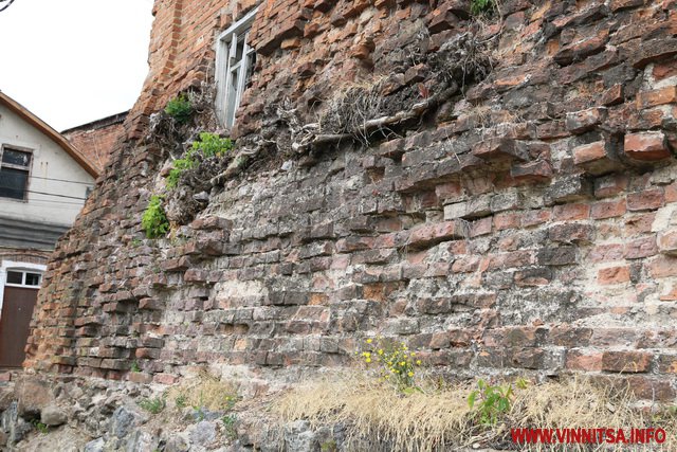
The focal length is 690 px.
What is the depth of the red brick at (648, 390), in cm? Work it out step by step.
Edges: (625, 381), (676, 388)
Actual size ≈ 21.8 cm
Size in pixels = √((676 - 625)² + (388 - 381)²) = 51 px
Depth = focal length · actual size / size in pixels = 690 · 21.8 / 51 = 294.9 cm
